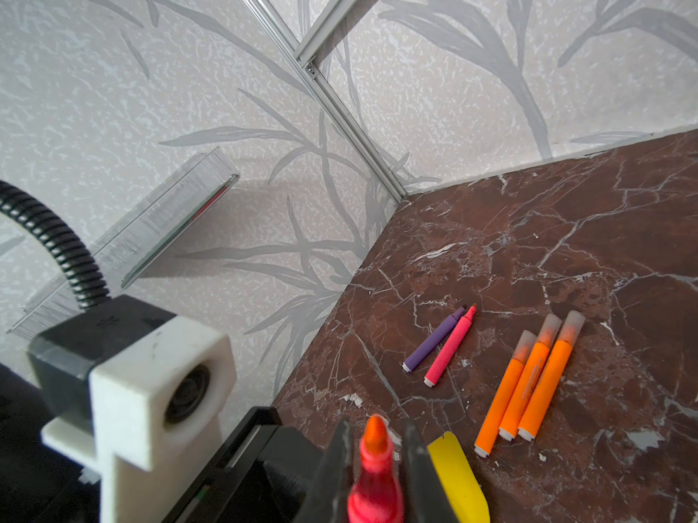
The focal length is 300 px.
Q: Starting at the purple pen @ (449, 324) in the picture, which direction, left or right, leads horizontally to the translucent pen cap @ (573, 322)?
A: right
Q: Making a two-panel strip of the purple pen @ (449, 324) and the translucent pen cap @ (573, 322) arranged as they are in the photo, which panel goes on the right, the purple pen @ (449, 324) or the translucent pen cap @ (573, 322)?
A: the translucent pen cap
